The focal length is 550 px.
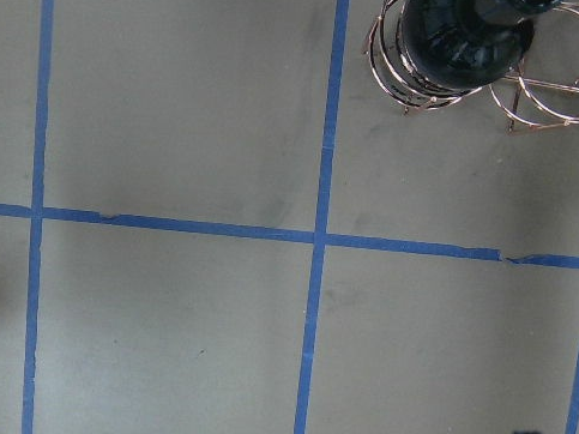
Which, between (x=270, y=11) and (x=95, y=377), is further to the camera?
(x=95, y=377)

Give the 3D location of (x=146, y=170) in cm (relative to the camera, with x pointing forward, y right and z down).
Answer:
(47.5, -12.1, -3.9)

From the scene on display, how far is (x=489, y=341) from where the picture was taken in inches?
18.61

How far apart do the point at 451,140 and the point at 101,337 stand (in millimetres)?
346

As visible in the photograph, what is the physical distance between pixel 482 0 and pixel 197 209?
0.297 m

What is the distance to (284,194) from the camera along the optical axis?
47.1 cm

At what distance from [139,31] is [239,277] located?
221 mm

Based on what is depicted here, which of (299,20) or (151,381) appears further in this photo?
(151,381)

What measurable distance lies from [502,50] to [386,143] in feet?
0.585

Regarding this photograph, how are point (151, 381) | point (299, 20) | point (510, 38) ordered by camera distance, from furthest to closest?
point (151, 381)
point (299, 20)
point (510, 38)

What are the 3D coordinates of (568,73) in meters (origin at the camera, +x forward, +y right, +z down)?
(0.451, 0.228, -0.117)

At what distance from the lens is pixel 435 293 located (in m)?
0.472

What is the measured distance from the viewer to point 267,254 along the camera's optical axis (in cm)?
47.6

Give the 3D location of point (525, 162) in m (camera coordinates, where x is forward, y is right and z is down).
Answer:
(0.460, 0.197, -0.045)

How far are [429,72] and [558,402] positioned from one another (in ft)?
1.090

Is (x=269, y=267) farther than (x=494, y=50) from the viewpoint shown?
Yes

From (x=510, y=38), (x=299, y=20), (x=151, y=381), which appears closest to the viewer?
(x=510, y=38)

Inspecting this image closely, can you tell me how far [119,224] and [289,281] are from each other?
154 millimetres

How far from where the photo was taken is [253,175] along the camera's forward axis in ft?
1.545

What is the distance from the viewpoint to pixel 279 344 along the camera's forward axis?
0.481 m

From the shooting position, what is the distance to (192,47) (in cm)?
46.5

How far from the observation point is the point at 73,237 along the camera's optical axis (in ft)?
1.582

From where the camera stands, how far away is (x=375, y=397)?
0.481 m
